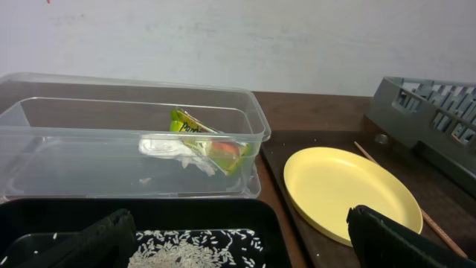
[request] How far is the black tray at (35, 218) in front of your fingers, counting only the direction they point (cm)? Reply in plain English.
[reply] 10.2 centimeters ahead.
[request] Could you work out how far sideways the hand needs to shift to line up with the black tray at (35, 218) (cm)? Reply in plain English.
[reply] Estimate: 19.9 centimeters left.
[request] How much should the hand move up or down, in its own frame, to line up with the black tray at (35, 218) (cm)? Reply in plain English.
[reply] You'd move 10.4 centimeters down.
